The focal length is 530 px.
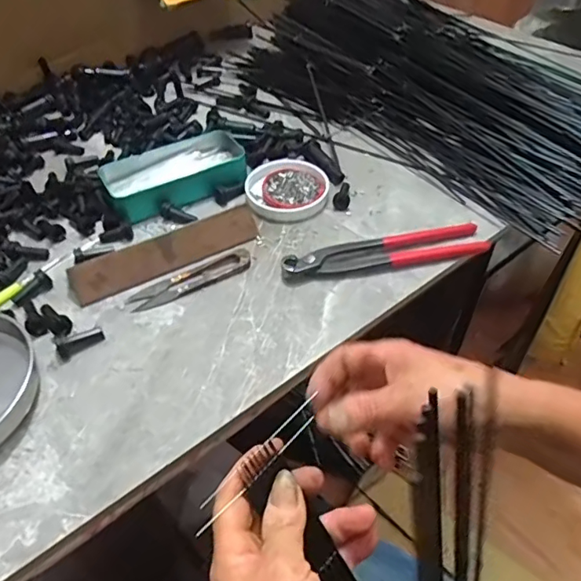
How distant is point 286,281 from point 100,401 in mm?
191

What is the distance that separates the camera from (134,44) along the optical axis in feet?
2.982

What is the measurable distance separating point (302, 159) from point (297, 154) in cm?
1.3

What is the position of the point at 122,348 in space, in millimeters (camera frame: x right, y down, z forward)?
(-143, 50, 451)

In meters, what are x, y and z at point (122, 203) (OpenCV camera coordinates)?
(-0.175, -0.090, 0.551)

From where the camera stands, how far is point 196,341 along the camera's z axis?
0.451 meters

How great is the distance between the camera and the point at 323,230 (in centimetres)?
54.7

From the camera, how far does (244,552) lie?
293 mm

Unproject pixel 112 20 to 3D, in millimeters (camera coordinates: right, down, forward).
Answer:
(-297, -450, 883)

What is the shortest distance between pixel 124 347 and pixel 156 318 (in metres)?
0.038

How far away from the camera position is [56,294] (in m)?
0.496

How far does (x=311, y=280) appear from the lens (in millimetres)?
493

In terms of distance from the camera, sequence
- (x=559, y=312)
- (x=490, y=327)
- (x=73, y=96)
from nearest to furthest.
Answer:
(x=73, y=96) → (x=559, y=312) → (x=490, y=327)

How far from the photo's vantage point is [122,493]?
0.368 metres

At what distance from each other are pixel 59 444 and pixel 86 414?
0.028 m

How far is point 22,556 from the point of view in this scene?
336 mm

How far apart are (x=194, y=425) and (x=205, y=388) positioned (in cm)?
3.3

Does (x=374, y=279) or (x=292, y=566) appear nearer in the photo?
(x=292, y=566)

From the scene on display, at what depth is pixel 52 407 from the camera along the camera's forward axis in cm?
41.0

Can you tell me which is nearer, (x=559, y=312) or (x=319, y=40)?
(x=319, y=40)

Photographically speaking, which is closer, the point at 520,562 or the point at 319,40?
the point at 319,40

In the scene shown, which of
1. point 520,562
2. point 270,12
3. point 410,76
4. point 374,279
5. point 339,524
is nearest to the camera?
point 339,524

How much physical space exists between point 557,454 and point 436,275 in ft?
0.691
